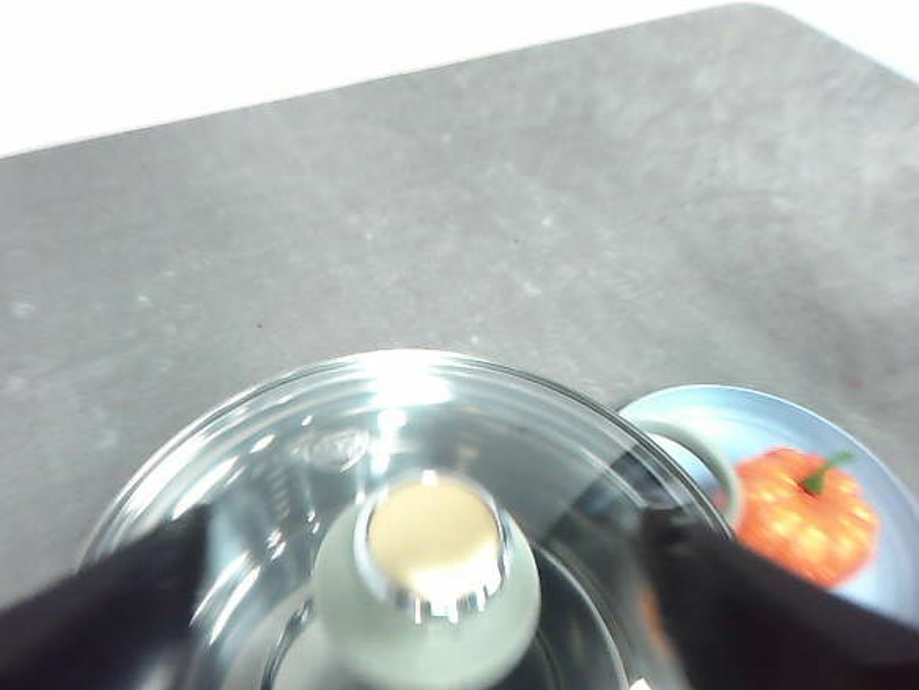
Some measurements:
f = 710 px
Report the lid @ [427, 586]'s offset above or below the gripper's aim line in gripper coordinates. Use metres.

Move the gripper 0.047 m down.

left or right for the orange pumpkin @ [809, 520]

Right!

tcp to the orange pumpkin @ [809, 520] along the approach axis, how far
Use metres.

The orange pumpkin @ [809, 520]: 0.209 m.

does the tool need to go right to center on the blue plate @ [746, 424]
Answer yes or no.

yes

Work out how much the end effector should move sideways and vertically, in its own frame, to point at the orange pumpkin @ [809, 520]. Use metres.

It's 0.198 m right and 0.128 m down.

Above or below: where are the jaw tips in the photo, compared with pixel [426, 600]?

The jaw tips appear above pixel [426, 600] in the photo.

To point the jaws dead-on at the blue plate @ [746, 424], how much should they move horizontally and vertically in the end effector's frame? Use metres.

Go 0.210 m right and 0.121 m down.

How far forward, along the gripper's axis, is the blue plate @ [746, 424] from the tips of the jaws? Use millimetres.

316 mm forward.

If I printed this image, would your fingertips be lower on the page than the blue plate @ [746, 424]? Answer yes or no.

Yes.

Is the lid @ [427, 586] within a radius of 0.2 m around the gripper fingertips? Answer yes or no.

yes

